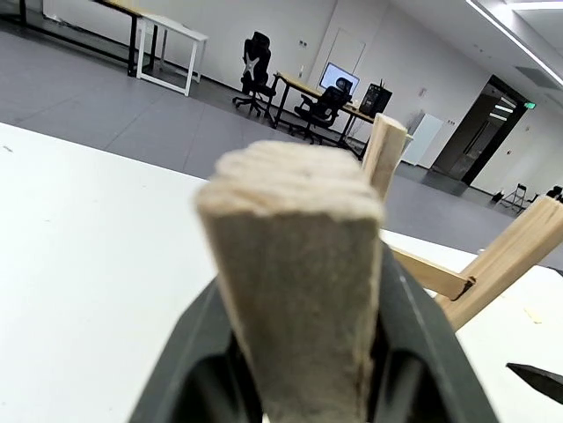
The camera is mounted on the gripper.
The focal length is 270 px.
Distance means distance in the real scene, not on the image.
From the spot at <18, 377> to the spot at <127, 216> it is 194 mm.
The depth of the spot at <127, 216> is 330 mm.
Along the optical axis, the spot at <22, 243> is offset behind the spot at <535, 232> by 38 mm.
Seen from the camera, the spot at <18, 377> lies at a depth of 174 mm.
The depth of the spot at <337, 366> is 62 mm.
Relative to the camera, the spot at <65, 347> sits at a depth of 200 mm.
